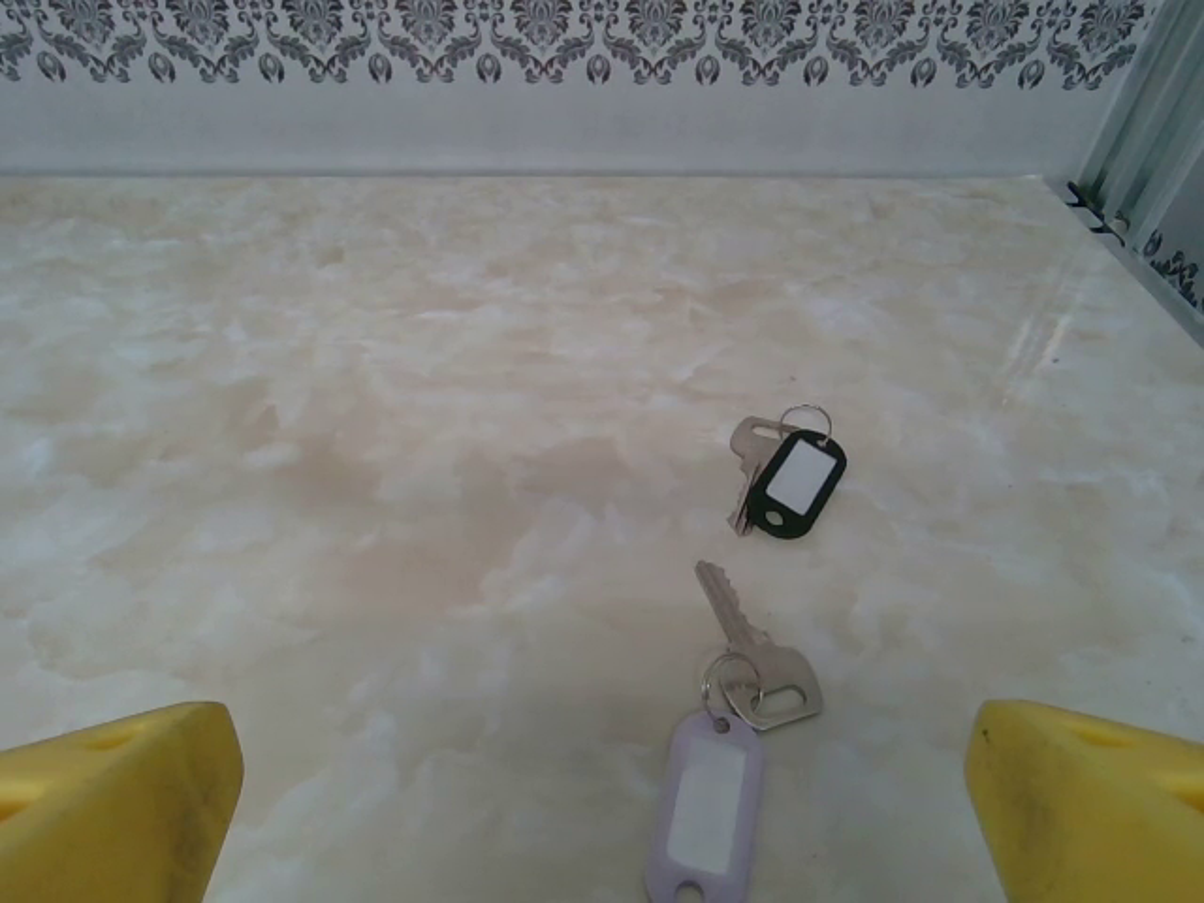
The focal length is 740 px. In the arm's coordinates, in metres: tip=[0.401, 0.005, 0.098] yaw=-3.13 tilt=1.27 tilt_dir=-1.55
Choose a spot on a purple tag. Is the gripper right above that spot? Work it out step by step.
Purple tag: at (712, 779)
Spot straight below the gripper: below the image
Gap right in the image ≈ 0.025 m
Gap up in the image ≈ 0.032 m
Image right, in the arm's axes = (cos(yaw), sin(yaw)) = (cos(-3.13), sin(-3.13)) = (-1.000, -0.012)
Image up, in the arm's axes = (-sin(yaw), cos(yaw)) = (0.012, -1.000)
Move = gap right × image right + gap up × image up = 0.025 × (-1.000, -0.012) + 0.032 × (0.012, -1.000) = (-0.025, -0.032) m
Target = tip + move = (0.401, 0.005) + (-0.025, -0.032) = (0.376, -0.027) m
Distance to move = √((-0.025)² + (-0.032)²) = 0.041 m
Lined up (within 0.02 m)? 0.041 ≥ 0.02, so no
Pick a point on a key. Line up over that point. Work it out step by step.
Key: at (783, 666)
Spot straight below the gripper: below the image
Gap right in the image ≈ 0.047 m
Gap up in the image ≈ 0.062 m
Image right, in the arm's axes = (cos(yaw), sin(yaw)) = (cos(-3.13), sin(-3.13)) = (-1.000, -0.012)
Image up, in the arm's axes = (-sin(yaw), cos(yaw)) = (0.012, -1.000)
Move = gap right × image right + gap up × image up = 0.047 × (-1.000, -0.012) + 0.062 × (0.012, -1.000) = (-0.046, -0.063) m
Target = tip + move = (0.401, 0.005) + (-0.046, -0.063) = (0.355, -0.058) m
Distance to move = √((-0.046)² + (-0.063)²) = 0.078 m
Already lined up (within 0.02 m)? 0.078 ≥ 0.02, so no
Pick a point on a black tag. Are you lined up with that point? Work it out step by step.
Black tag: at (787, 497)
Spot straight below the gripper: below the image
Gap right in the image ≈ 0.057 m
Gap up in the image ≈ 0.120 m
Image right, in the arm's axes = (cos(yaw), sin(yaw)) = (cos(-3.13), sin(-3.13)) = (-1.000, -0.012)
Image up, in the arm's axes = (-sin(yaw), cos(yaw)) = (0.012, -1.000)
Move = gap right × image right + gap up × image up = 0.057 × (-1.000, -0.012) + 0.120 × (0.012, -1.000) = (-0.056, -0.121) m
Target = tip + move = (0.401, 0.005) + (-0.056, -0.121) = (0.345, -0.116) m
Distance to move = √((-0.056)² + (-0.121)²) = 0.133 m
Lined up (within 0.02 m)? 0.133 ≥ 0.02, so no
